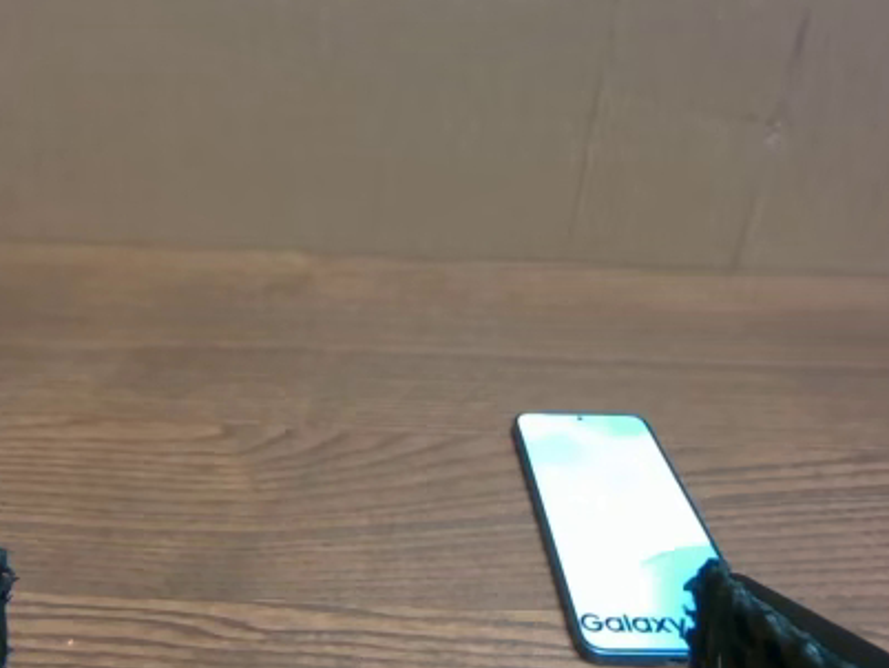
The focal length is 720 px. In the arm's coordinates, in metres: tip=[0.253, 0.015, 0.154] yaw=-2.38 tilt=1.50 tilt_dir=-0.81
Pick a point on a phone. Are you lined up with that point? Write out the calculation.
Phone: pixel (629, 543)
Spot straight below the gripper: below the picture
Error right in the picture ~ 0.130 m
Error up in the picture ~ 0.172 m
Picture right, in the arm's axes = (cos(yaw), sin(yaw)) = (cos(-2.38), sin(-2.38)) = (-0.724, -0.690)
Picture up, in the arm's axes = (-sin(yaw), cos(yaw)) = (0.690, -0.724)
Move = error right * picture right + error up * picture up = 0.130 * (-0.724, -0.690) + 0.172 * (0.690, -0.724) = (0.025, -0.214) m
New position = tip + move = (0.253, 0.015) + (0.025, -0.214) = (0.278, -0.199) m
Distance to move = sqrt(0.025**2 + (-0.214)**2) = 0.215 m
Lined up (within 0.02 m)? 0.215 >= 0.02, so no
